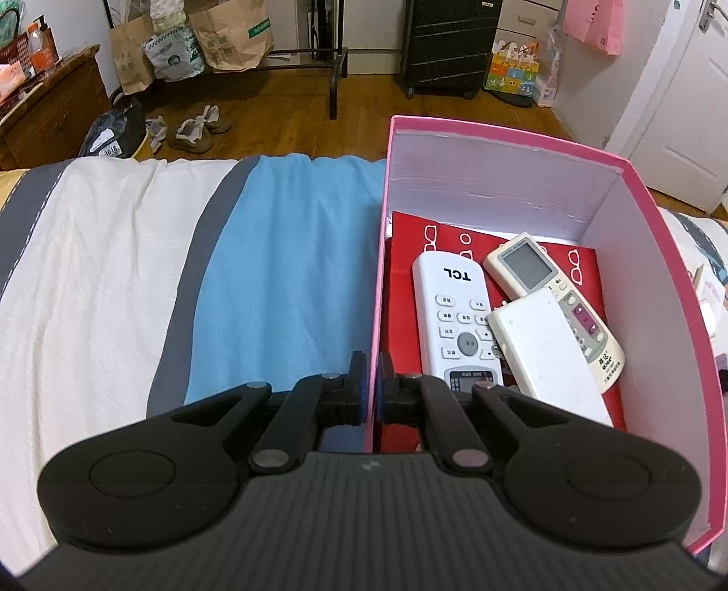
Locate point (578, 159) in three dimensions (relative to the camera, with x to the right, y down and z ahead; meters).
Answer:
(0.169, -0.097, 0.222)

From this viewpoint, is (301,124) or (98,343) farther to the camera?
(301,124)

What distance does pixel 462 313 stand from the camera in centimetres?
21.0

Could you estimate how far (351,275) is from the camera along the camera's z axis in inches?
10.79

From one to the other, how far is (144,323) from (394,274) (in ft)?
0.673

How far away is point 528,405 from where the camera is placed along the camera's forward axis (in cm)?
7.4

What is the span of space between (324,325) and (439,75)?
132.0cm

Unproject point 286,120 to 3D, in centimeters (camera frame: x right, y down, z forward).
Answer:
(-29.1, -58.3, 111.8)

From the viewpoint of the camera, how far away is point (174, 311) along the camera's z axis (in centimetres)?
24.3

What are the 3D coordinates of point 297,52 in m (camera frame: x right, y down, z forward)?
(-0.295, -0.983, 1.203)

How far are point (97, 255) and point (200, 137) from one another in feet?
2.943

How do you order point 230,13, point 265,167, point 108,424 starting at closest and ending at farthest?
point 108,424, point 265,167, point 230,13

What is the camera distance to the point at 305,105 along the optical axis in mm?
1178

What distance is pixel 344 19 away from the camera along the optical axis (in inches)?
43.32

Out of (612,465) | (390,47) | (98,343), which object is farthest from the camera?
(390,47)

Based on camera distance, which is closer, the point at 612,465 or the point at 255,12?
the point at 612,465

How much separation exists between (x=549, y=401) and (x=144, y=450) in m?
0.212

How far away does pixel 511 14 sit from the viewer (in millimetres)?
1077

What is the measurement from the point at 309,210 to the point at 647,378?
32.3 centimetres

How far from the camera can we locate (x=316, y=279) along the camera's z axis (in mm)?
269

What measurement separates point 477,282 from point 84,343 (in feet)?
1.076

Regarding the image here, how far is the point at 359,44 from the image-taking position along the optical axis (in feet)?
3.994

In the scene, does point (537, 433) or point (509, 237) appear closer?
point (537, 433)
